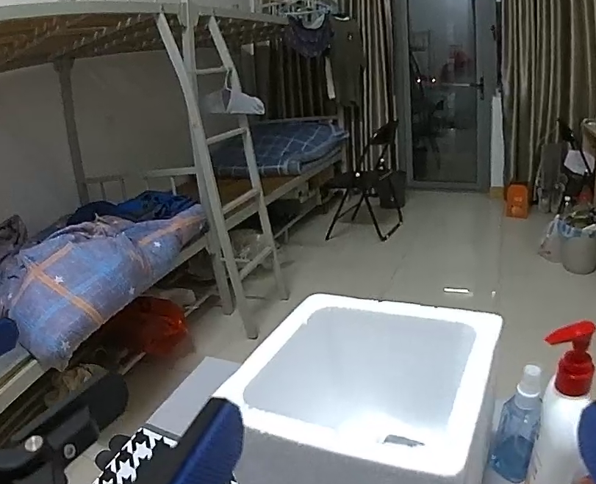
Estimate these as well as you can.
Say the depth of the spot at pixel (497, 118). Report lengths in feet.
11.2

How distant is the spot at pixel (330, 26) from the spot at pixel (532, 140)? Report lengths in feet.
6.0

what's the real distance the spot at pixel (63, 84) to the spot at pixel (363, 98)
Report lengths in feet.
7.9

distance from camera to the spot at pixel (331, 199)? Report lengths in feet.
12.2

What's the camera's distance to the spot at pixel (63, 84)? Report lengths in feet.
7.4

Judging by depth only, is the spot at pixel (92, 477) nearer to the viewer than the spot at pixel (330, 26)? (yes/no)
yes

